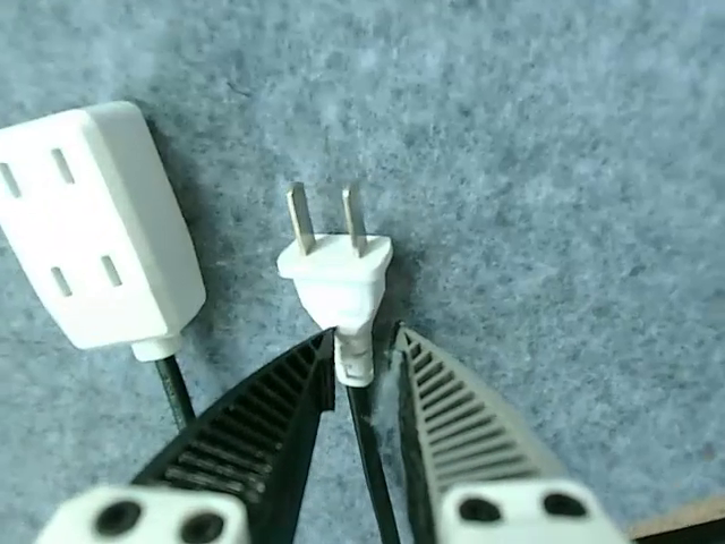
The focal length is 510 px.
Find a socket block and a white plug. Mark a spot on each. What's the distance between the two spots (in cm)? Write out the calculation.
Socket block: at (95, 227), depth ~ 9.9 cm
White plug: at (335, 265), depth ~ 10.9 cm
Gap in the image plane ~ 4.6 cm
Depth gap = 10.9 - 9.9 = 1.0 cm
Total distance = sqrt(gap in the image plane**2 + depth gap**2) = sqrt(4.6**2 + 1.0**2) = 4.7 cm
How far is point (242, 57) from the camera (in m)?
0.104
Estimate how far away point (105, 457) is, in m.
0.148
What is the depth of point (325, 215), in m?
0.116
